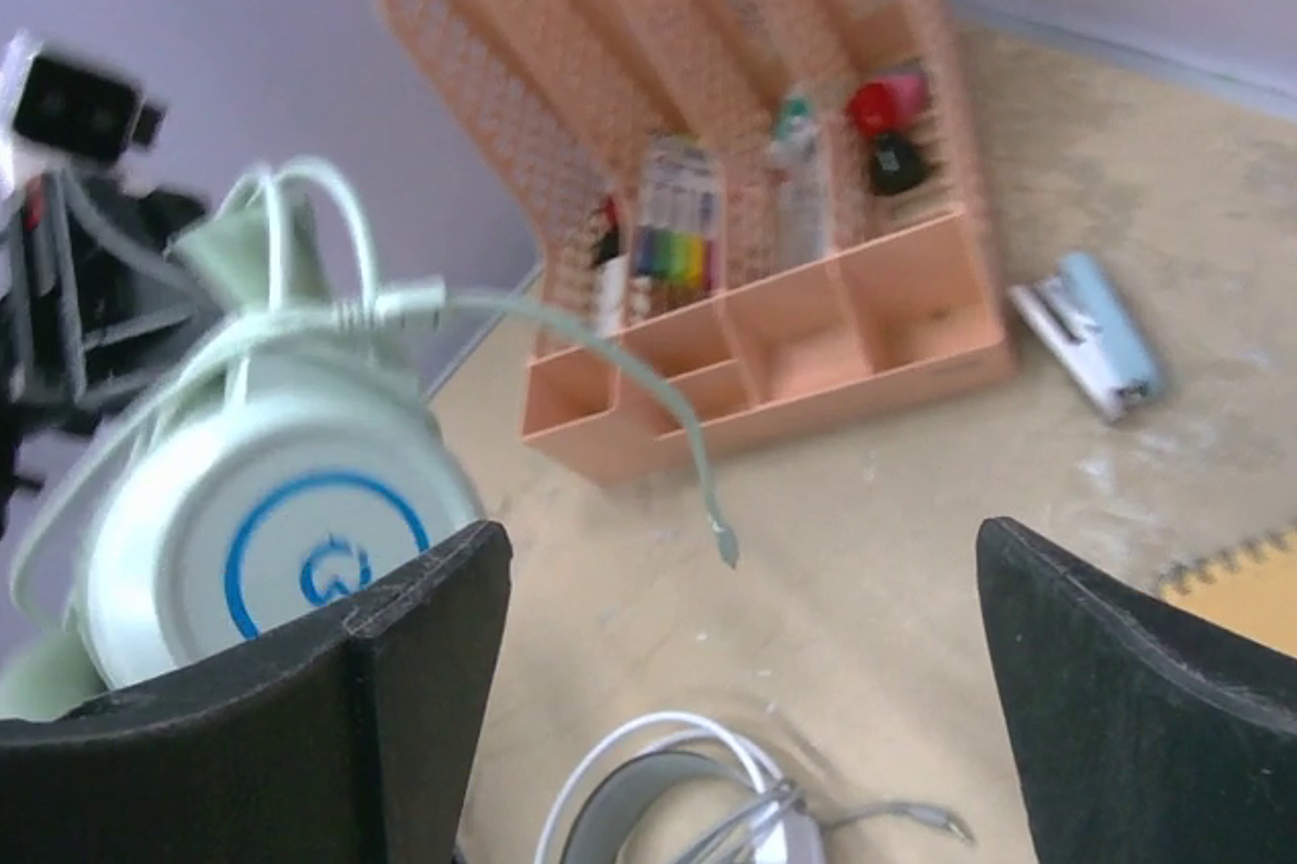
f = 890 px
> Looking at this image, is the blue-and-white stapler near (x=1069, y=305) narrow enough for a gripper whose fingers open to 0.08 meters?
yes
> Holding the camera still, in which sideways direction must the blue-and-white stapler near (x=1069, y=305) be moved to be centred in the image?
left
